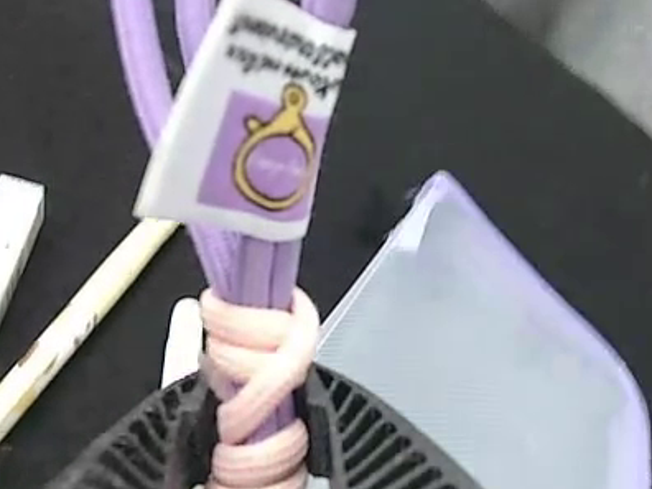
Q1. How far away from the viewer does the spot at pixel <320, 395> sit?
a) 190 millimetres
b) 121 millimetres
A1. b) 121 millimetres

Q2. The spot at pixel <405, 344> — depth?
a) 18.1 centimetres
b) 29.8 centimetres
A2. b) 29.8 centimetres

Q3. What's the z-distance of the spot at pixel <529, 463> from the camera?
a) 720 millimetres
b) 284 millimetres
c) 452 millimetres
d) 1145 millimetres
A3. b) 284 millimetres

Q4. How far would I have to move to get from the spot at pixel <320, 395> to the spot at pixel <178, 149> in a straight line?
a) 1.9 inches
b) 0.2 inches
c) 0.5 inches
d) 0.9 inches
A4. a) 1.9 inches

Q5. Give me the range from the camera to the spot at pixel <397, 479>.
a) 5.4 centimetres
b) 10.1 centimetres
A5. b) 10.1 centimetres

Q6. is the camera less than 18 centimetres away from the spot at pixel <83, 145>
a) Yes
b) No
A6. b) No

